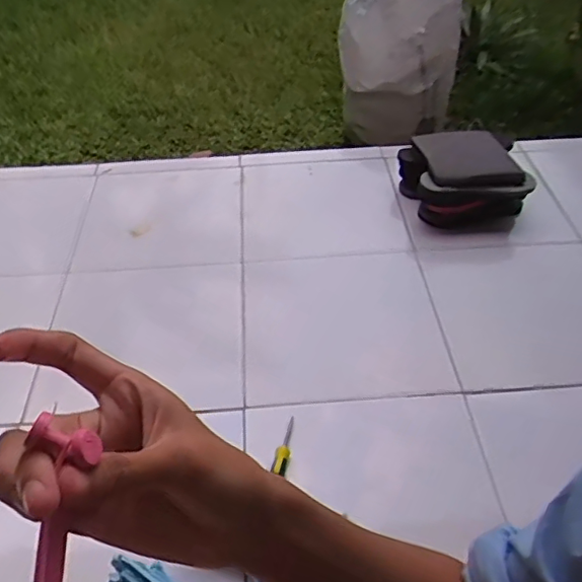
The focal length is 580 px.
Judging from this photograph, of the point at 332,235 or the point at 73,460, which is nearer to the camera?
the point at 73,460

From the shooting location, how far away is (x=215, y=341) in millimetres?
1371

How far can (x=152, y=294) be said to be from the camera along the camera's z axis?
1313mm

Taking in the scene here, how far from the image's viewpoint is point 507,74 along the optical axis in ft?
6.829

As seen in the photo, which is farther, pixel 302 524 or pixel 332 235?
pixel 332 235

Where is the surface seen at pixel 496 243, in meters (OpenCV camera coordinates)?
(0.450, -0.103, 1.277)

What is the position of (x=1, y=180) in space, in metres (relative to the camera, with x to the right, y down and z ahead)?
(-0.740, -0.281, 1.491)

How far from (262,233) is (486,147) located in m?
0.570

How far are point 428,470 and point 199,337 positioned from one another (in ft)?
1.977

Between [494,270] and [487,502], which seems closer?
[487,502]

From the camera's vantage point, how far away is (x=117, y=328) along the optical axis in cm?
134.9

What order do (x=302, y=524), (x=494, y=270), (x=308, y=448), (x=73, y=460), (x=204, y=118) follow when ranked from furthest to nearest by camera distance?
(x=204, y=118) > (x=494, y=270) > (x=308, y=448) > (x=302, y=524) > (x=73, y=460)

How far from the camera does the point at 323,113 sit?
2.178 m

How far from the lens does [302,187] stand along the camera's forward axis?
1.460m

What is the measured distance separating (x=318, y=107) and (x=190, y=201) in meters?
0.900

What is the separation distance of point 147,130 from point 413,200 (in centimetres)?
111.3

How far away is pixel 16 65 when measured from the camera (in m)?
2.417

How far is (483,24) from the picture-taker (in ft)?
7.476

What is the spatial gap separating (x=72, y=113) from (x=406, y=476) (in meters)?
1.802

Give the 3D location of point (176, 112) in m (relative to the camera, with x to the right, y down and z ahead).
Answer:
(-0.416, -0.653, 2.128)

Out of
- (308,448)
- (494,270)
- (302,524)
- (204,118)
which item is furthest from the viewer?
(204,118)

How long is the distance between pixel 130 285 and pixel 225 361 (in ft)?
0.946

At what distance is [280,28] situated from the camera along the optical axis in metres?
2.669
